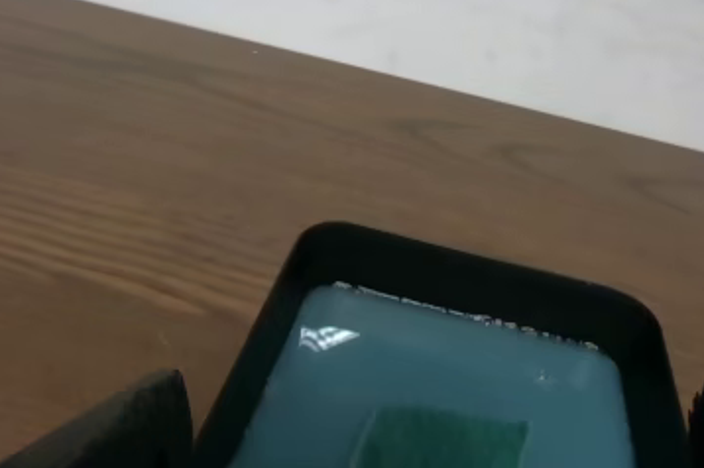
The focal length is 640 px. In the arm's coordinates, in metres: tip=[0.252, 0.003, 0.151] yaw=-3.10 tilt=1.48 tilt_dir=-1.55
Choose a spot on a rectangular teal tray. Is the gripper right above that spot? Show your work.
Rectangular teal tray: pixel (469, 396)
Where the gripper would land: below the image
Error right in the image ≈ 0.051 m
Error up in the image ≈ 0.141 m
Image right, in the arm's axes = (cos(yaw), sin(yaw)) = (cos(-3.10), sin(-3.10)) = (-0.999, -0.042)
Image up, in the arm's axes = (-sin(yaw), cos(yaw)) = (0.042, -0.999)
Move = error right × image right + error up × image up = 0.051 × (-0.999, -0.042) + 0.141 × (0.042, -0.999) = (-0.045, -0.143) m
Target = tip + move = (0.252, 0.003) + (-0.045, -0.143) = (0.207, -0.140) m
Distance to move = √((-0.045)² + (-0.143)²) = 0.150 m
Lined up (within 0.02 m)? 0.150 ≥ 0.02, so no
